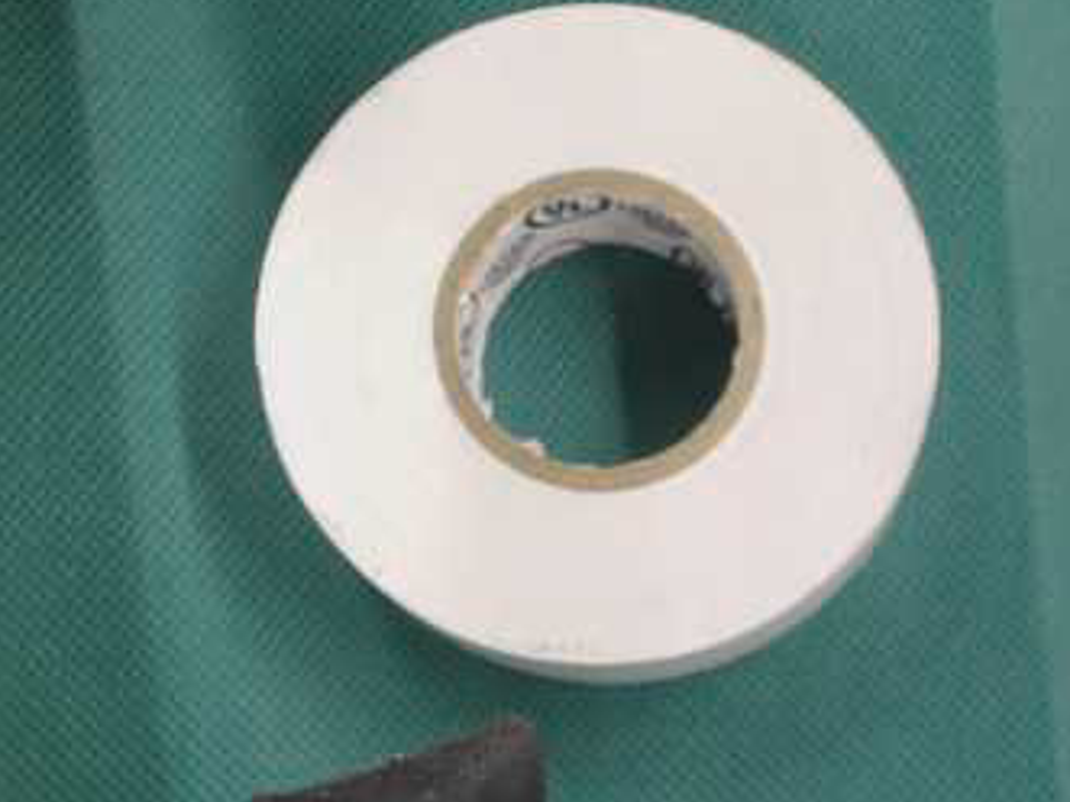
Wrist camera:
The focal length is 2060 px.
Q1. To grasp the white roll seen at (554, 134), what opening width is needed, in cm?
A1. 7.5

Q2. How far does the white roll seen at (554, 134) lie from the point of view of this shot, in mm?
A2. 230

